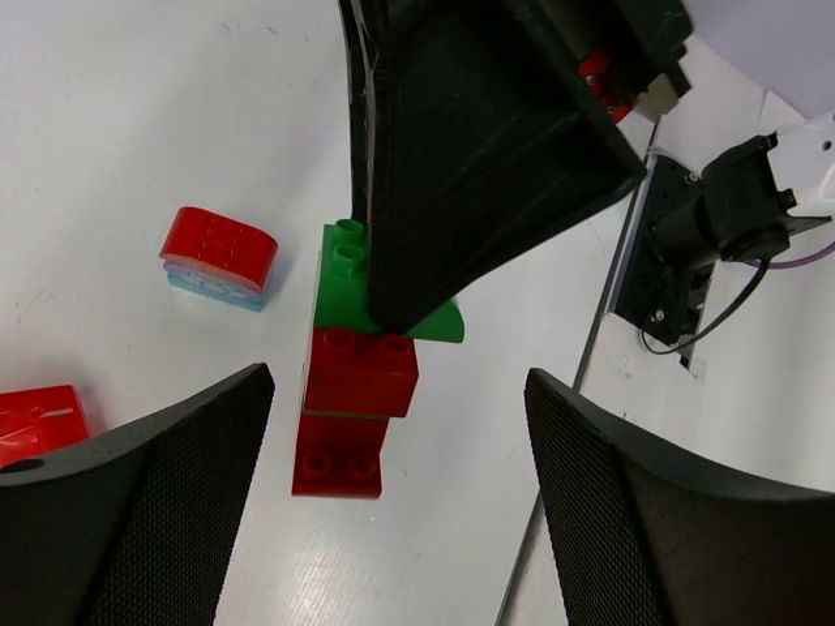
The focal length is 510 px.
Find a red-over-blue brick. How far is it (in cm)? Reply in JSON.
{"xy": [219, 254], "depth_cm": 29.4}
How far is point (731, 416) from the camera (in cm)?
50.6
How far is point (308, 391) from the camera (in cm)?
14.6
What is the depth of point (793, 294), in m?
0.572
